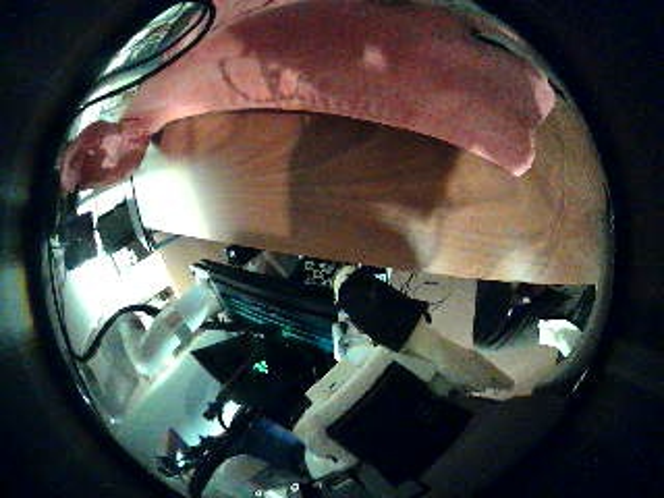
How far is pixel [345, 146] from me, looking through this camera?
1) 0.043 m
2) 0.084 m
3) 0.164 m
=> 2)
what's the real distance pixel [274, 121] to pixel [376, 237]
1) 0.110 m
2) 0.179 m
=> 1)
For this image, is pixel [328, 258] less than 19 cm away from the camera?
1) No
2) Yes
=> 2)
